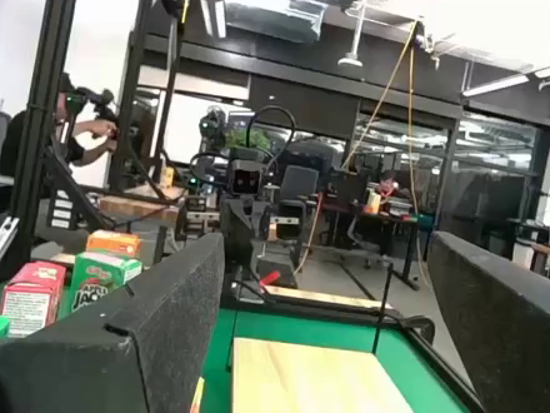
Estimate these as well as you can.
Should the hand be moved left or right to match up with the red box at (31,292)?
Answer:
left
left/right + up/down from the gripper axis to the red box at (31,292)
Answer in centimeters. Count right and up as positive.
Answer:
-26.2, -17.1
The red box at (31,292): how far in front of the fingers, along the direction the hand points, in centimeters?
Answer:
22.8
